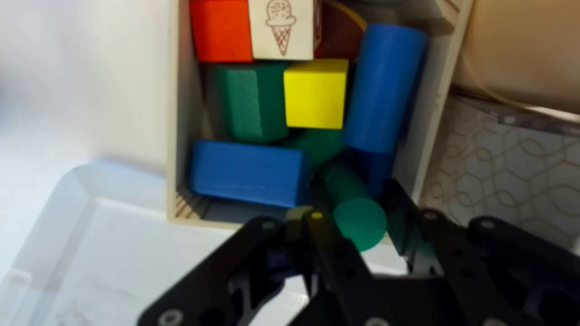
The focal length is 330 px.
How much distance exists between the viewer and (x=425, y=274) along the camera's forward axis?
0.329 ft

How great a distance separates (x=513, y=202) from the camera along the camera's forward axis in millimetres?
127

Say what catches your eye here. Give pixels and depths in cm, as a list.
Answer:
- round green block [360, 226]: 14.9 cm
- wooden box [172, 113]: 14.6 cm

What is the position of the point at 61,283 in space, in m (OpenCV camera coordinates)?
(-0.159, 0.083, 0.230)

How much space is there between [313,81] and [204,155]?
0.063 m

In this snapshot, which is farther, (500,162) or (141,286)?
(141,286)

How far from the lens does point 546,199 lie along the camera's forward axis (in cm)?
11.4

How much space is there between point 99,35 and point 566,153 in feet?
0.766

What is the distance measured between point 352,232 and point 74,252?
0.191m

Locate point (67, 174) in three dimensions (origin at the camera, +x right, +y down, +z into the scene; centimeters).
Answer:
(-14.7, 0.7, 21.7)

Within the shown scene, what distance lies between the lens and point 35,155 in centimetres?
21.9

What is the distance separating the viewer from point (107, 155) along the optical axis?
21.8 centimetres

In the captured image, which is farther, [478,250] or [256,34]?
[256,34]

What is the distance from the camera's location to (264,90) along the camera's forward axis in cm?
15.9

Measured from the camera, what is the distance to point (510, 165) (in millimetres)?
132

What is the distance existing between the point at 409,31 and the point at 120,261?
22.1 cm

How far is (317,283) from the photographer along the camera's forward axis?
100 millimetres
